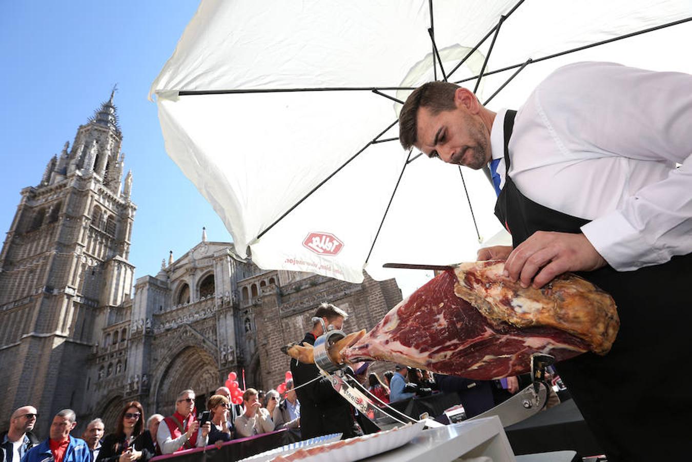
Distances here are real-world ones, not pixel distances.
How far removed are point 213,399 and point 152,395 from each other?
1948cm

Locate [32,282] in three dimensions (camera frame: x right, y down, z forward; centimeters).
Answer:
(-2496, 406, 2648)

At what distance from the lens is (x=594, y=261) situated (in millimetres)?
811

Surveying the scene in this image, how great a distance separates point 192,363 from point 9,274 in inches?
799

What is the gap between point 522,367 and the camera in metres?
0.82

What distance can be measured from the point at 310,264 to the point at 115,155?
45.5 m

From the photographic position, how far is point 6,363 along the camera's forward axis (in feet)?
75.7

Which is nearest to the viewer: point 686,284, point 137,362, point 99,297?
point 686,284

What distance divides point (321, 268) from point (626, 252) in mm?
2128

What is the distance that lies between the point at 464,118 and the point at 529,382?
9.35ft

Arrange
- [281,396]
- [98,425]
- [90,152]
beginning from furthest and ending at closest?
[90,152]
[281,396]
[98,425]

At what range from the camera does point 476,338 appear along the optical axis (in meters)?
0.80

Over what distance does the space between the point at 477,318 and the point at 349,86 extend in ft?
6.55

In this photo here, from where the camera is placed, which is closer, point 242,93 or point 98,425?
point 242,93

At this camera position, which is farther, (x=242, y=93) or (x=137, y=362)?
(x=137, y=362)

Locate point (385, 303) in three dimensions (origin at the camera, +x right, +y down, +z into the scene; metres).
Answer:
(1.70, 3.08, 14.22)

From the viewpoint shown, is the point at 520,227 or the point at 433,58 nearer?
the point at 520,227

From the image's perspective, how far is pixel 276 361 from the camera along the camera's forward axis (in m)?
14.6

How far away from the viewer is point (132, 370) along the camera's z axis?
2073 centimetres

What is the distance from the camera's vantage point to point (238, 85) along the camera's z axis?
2037 mm

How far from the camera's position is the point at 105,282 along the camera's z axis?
28.1 meters

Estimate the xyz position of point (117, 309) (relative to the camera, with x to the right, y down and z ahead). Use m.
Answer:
(-18.31, 6.31, 26.67)

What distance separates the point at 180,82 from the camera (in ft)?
5.81
